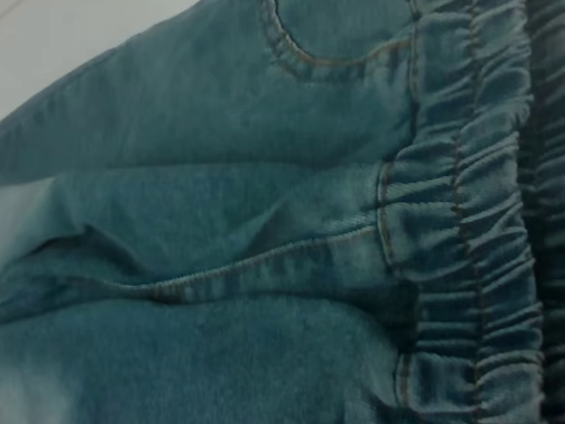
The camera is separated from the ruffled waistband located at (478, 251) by 24.0 cm.
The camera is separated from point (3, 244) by 43.5 cm.
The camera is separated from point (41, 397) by 39.3 cm.
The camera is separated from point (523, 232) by 23.4 cm.
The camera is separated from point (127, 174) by 36.3 cm.
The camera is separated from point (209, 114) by 36.6 cm.
